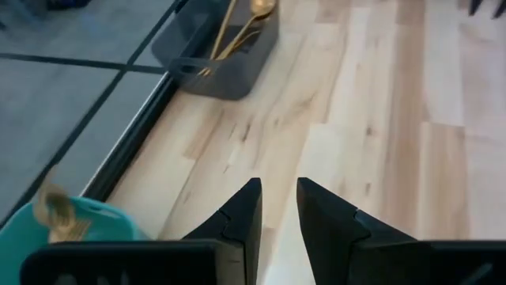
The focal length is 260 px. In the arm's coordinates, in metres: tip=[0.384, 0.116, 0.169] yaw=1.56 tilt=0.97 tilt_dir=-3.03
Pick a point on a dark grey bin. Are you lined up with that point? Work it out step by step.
Dark grey bin: pixel (182, 47)
Going straight down, the gripper lands at: (298, 264)
Offset right in the picture ≈ -0.158 m
Offset up in the picture ≈ 0.324 m
Picture right, in the arm's axes = (cos(yaw), sin(yaw)) = (cos(1.56), sin(1.56)) = (0.011, 1.000)
Picture up, in the arm's axes = (-sin(yaw), cos(yaw)) = (-1.000, 0.011)
Move = offset right · picture right + offset up · picture up = -0.158 · (0.011, 1.000) + 0.324 · (-1.000, 0.011) = (-0.326, -0.154) m
Target = tip + move = (0.384, 0.116) + (-0.326, -0.154) = (0.058, -0.038) m
Length of the move = √((-0.326)² + (-0.154)²) = 0.361 m
Lined up (within 0.02 m)? 0.361 ≥ 0.02, so no
